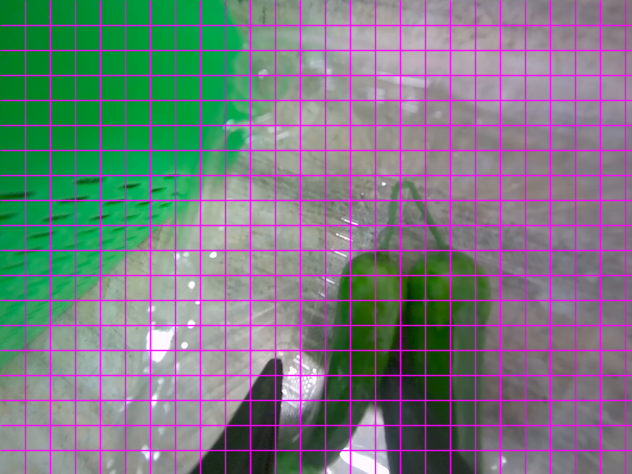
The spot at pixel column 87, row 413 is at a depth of 16 centimeters.
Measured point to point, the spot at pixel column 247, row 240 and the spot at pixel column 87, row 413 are 14 centimeters apart.
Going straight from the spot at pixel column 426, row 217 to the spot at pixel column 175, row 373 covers 13 centimeters.
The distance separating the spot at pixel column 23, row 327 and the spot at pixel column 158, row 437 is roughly 8 centimeters.
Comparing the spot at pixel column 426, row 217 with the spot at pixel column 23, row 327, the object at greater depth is the spot at pixel column 23, row 327.
